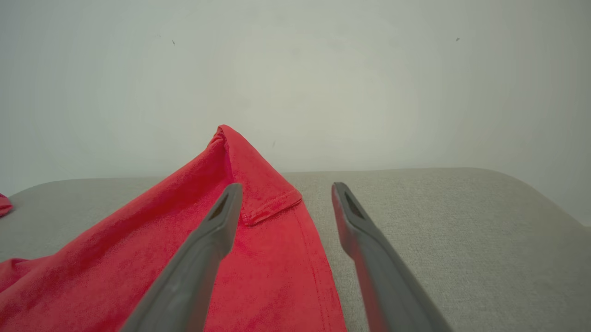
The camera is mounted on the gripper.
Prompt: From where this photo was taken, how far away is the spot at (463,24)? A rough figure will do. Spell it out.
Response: fifteen inches

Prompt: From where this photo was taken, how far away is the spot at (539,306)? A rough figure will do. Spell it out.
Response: seven inches

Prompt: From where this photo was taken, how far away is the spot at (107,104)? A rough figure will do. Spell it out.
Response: twenty-one inches

